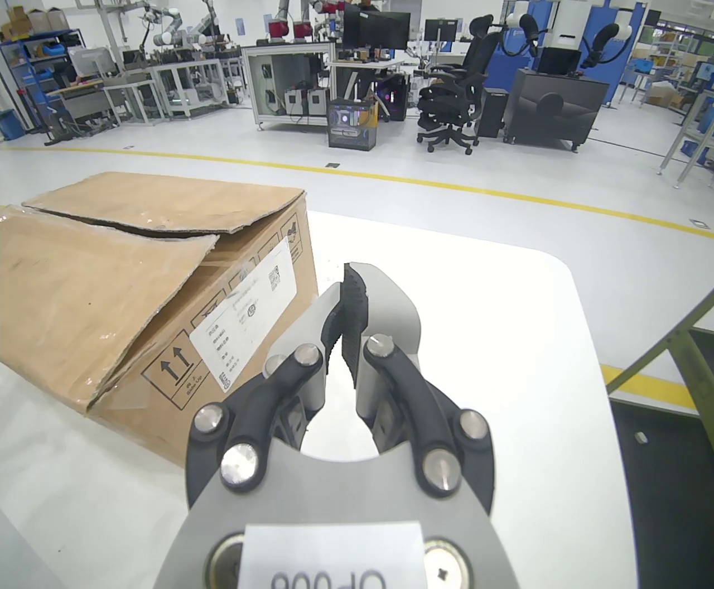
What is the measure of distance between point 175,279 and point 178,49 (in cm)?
551.2

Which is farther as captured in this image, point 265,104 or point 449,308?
point 265,104

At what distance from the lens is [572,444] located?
235 mm

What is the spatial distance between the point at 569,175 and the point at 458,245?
2484 millimetres

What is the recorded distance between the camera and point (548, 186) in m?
1.983

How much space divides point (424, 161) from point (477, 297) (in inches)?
93.29

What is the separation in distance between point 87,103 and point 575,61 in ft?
20.296

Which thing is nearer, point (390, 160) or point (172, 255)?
point (172, 255)

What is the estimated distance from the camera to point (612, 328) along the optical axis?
1.039m

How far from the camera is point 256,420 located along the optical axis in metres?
0.066

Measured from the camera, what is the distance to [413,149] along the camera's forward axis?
2.598m

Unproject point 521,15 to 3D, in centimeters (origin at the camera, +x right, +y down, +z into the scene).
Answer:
(165.5, -255.7, 223.8)

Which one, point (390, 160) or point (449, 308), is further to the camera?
point (390, 160)

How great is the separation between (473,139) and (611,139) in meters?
1.892

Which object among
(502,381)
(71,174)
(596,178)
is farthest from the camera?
(71,174)

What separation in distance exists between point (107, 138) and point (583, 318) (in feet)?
17.306

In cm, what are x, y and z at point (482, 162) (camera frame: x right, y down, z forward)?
(121.6, -110.4, 232.6)

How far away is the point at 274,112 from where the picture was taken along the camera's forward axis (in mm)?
3230

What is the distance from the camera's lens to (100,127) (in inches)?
148.34

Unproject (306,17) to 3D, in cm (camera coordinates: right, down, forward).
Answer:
(-48.9, -330.4, 307.4)

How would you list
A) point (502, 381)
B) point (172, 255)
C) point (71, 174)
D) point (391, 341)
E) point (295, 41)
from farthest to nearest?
point (295, 41), point (71, 174), point (502, 381), point (172, 255), point (391, 341)

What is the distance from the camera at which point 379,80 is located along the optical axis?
274.7 centimetres

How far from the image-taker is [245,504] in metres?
0.051
